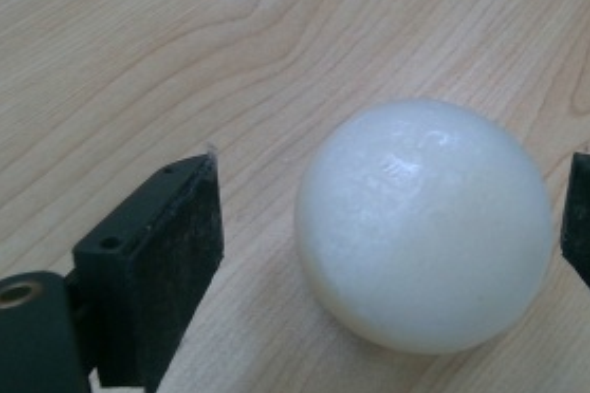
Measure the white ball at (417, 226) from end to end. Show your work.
Physical size ~ 6.1 cm
Endpoints: (297, 226), (550, 226)
Apparent size = 550 - 297 = 253 px
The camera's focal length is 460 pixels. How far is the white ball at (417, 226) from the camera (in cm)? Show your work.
Distance from the camera = focal length * physical size / apparent size = 460 * 6.1 / 253 = 11.1 cm
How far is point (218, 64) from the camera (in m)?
0.169
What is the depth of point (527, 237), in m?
0.107
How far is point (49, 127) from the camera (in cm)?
15.8
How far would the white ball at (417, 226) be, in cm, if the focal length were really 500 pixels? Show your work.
Distance from the camera = focal length * physical size / apparent size = 500 * 6.1 / 253 = 12.1 cm
